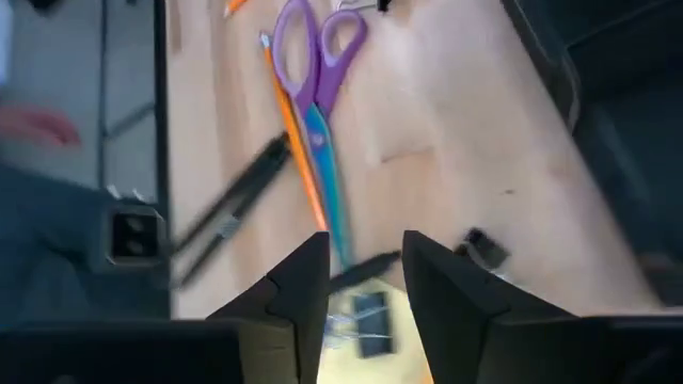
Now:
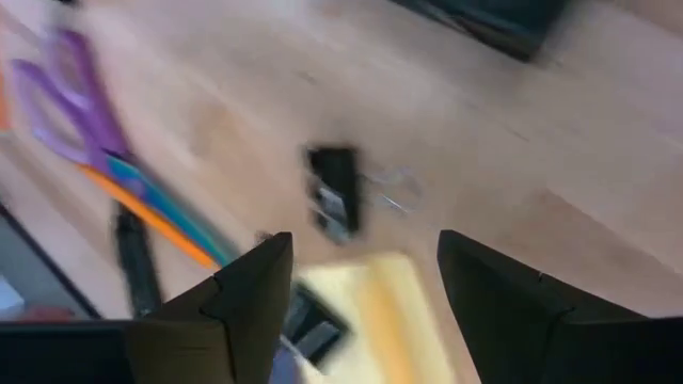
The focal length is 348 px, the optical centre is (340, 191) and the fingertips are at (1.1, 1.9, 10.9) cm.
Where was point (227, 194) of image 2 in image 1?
[381, 200]
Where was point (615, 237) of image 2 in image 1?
out of view
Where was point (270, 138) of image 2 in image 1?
[450, 199]
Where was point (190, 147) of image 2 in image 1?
[382, 155]
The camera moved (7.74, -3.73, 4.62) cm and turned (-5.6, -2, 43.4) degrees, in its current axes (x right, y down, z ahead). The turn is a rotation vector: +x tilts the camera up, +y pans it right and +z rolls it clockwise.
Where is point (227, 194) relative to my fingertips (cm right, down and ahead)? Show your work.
In image 1: (381, 200)
Lens distortion: small
Corrected for the turn = (381, 200) rotated by (5.6, 2, -43.4) degrees = (375, 134)
Shift in x = 375 − 227 = 148 px
Pixels from centre = 375 − 340 = 35 px
Depth = (focal length × move right − pixels from centre × move ahead) / shift = (348 × 7.74 − 35 × 4.62) / 148 = (2693.52 − 161.7) / 148 = 2531.82 / 148 = 17.1 cm
Right of the camera = (x − centre x) × depth / focal length = (227 − 340) × 17.1 / 348 = -5.6 cm
Down from the camera = (y − centre y) × depth / focal length = (194 − 191) × 17.1 / 348 = 0.1 cm
Offset = (right, down, depth) − fingertips = (-5.6, 0.1, 17.1) − (1.1, 1.9, 10.9) = (-6.7, -1.8, 6.2) cm
Between the fingers? no
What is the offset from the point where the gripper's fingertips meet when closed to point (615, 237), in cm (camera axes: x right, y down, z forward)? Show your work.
In image 1: out of view, so can't triangulate
Depth ≈ 9.5 cm
Right of the camera = (x − centre x) × depth / focal length = (615 − 340) × 9.5 / 348 = 7.5 cm
Down from the camera = (y − centre y) × depth / focal length = (237 − 191) × 9.5 / 348 = 1.3 cm
Offset = (right, down, depth) − fingertips = (7.5, 1.3, 9.5) − (1.1, 1.9, 10.9) = (6.4, -0.6, -1.4) cm
Between the fingers? no
